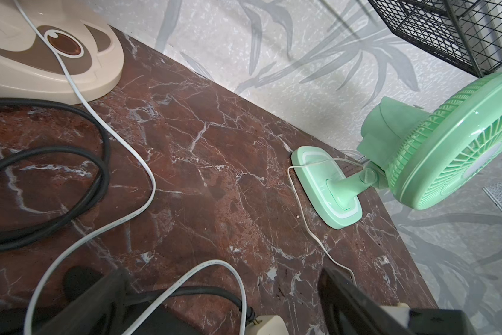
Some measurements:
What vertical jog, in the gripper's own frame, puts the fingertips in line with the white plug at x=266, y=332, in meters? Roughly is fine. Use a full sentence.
The gripper's vertical error to the white plug at x=266, y=332, expressed in its own frame, is 0.14 meters down.
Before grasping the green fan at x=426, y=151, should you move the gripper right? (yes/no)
Yes
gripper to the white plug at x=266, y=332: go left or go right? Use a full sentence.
To reach the white plug at x=266, y=332, the hand has to go right.
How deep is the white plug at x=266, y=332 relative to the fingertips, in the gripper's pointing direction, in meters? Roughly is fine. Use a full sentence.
Moving straight along its axis, the tool tip reaches the level of the white plug at x=266, y=332 after 0.05 meters.
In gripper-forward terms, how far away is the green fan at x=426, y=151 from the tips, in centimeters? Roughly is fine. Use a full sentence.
For the fingertips to be even with the green fan at x=426, y=151, the arm must advance 19 centimeters.
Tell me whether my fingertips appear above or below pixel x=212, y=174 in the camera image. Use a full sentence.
In the camera image, the fingertips are below pixel x=212, y=174.
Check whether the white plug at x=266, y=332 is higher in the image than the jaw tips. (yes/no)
No.
